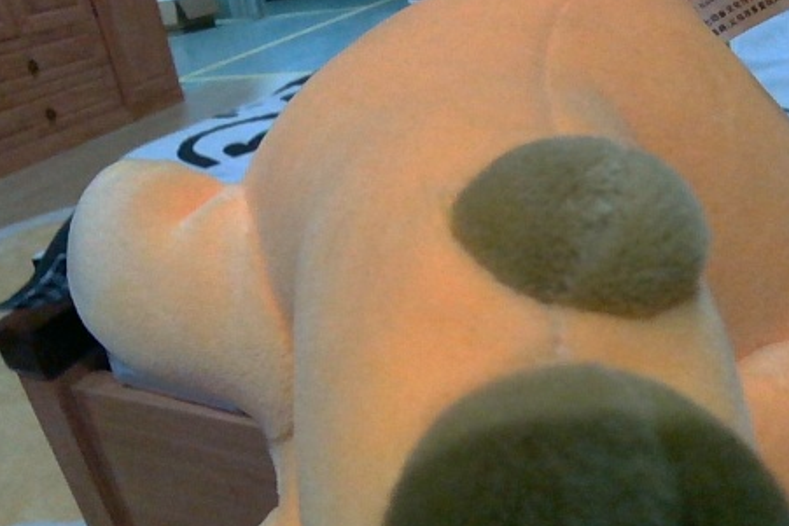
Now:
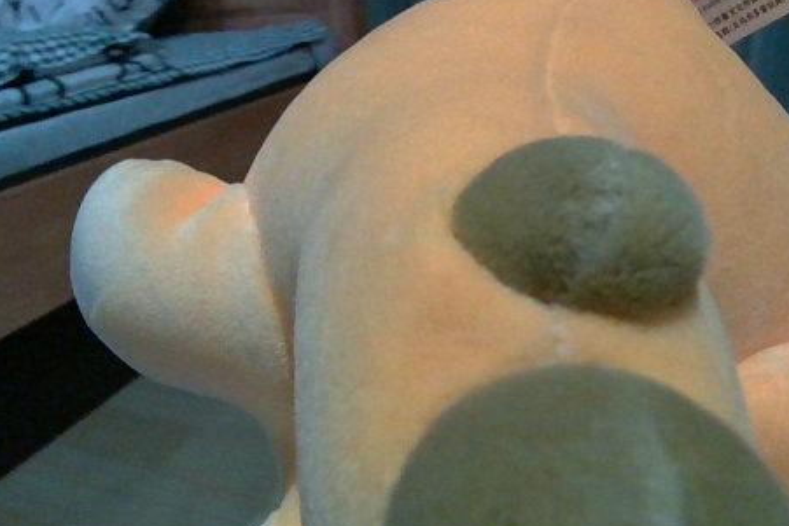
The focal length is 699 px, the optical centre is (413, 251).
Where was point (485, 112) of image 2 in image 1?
moved
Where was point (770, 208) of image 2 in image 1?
moved
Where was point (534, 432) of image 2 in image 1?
on the gripper
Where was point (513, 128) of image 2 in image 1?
moved
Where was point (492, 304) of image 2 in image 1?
moved
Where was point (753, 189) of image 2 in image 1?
moved
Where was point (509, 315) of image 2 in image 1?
moved
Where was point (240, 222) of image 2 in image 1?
moved
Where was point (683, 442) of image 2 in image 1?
on the gripper
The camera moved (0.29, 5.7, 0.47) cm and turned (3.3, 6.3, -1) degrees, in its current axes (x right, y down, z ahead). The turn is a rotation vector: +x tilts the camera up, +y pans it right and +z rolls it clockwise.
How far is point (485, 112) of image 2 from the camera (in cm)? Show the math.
Same point in image 1: it moved, so can't triangulate
Depth by eye ≈ 8.8 cm
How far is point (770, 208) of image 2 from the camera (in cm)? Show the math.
Same point in image 1: it moved, so can't triangulate
Depth by eye ≈ 11.4 cm
